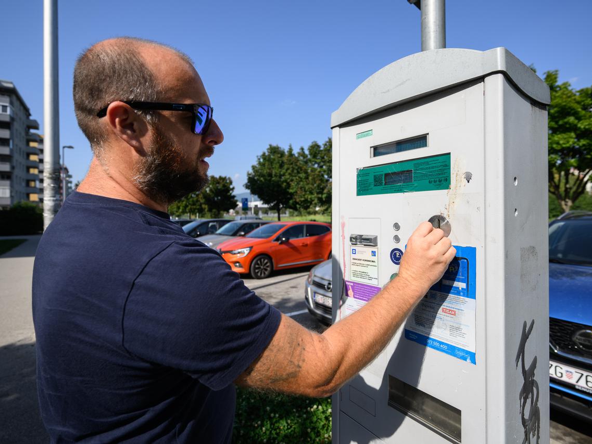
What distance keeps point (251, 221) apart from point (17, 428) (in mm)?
9464

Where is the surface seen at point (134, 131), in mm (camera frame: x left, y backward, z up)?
(512, -1078, 287)

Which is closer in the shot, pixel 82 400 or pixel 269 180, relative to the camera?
pixel 82 400

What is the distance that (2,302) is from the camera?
659 cm

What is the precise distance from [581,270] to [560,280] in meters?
0.40

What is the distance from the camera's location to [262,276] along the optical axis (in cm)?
897

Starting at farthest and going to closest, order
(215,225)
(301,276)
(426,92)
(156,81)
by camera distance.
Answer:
(215,225) → (301,276) → (426,92) → (156,81)

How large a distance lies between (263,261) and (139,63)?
26.6 ft

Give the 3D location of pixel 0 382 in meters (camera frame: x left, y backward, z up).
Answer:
(3.12, -3.53, -1.69)

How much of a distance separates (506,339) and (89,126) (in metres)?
1.54

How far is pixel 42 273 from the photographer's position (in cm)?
95

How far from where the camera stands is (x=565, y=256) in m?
3.79

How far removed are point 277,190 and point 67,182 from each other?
2839 centimetres

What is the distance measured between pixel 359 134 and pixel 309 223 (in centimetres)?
819

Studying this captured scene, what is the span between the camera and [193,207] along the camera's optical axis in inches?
1251

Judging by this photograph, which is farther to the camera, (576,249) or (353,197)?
(576,249)

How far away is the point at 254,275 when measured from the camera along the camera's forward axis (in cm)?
886

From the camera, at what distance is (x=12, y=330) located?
513 centimetres

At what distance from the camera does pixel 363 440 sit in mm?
1642

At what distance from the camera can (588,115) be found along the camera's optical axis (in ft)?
43.8

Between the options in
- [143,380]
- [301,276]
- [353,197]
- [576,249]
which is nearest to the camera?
[143,380]

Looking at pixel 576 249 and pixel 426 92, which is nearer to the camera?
pixel 426 92

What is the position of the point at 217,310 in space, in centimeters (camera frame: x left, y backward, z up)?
(19, -84, -22)
